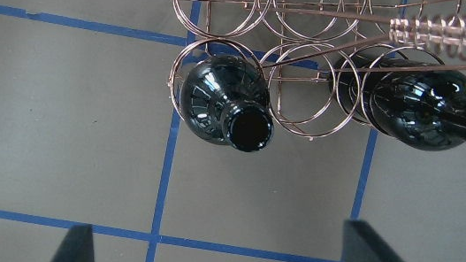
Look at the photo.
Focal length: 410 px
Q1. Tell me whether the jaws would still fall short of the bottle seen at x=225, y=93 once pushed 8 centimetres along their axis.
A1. Yep.

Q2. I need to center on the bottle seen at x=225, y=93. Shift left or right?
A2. right

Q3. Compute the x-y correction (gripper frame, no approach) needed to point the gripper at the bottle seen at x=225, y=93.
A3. Right 1.6 centimetres, then up 3.6 centimetres.

